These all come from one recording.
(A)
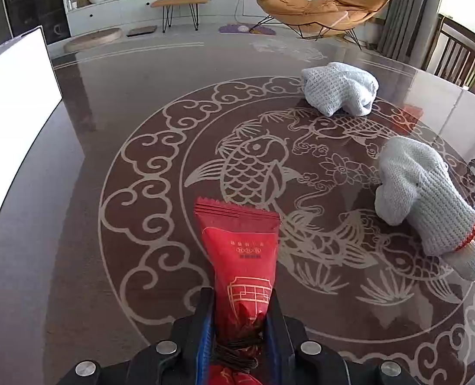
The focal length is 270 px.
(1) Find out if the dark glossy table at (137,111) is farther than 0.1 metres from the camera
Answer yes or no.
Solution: yes
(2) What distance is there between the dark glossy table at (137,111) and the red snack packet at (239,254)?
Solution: 0.182 metres
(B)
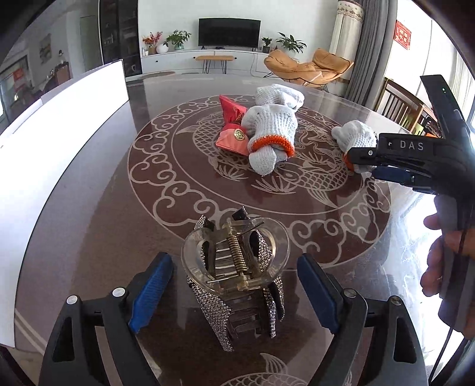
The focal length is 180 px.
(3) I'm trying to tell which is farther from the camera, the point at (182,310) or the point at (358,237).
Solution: the point at (358,237)
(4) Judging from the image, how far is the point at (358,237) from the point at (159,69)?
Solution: 3.111 metres
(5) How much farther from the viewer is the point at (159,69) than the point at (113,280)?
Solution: 1.947 metres
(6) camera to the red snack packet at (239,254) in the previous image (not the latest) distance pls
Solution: 0.106 metres
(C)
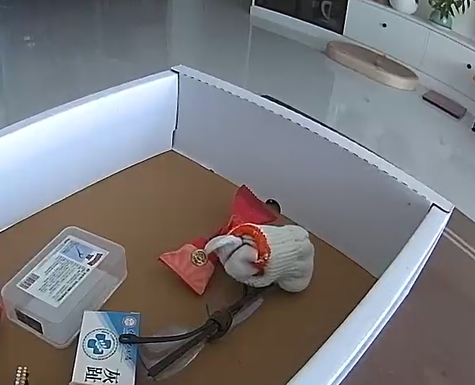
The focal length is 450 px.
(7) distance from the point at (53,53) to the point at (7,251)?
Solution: 2.289 metres
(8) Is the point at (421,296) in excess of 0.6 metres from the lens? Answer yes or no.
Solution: no
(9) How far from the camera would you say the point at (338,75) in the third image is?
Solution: 2.520 metres
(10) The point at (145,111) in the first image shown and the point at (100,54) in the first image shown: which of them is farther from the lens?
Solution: the point at (100,54) in the first image shown
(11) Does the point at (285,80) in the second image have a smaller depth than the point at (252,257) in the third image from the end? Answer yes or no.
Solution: no
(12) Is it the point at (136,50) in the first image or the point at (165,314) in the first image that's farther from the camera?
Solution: the point at (136,50) in the first image
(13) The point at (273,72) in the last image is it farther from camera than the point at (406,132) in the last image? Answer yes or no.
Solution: yes
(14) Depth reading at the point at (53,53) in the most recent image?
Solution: 2.306 metres
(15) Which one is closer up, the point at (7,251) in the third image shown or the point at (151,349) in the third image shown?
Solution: the point at (151,349) in the third image shown
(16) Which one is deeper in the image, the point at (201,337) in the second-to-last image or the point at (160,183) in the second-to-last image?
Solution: the point at (160,183) in the second-to-last image
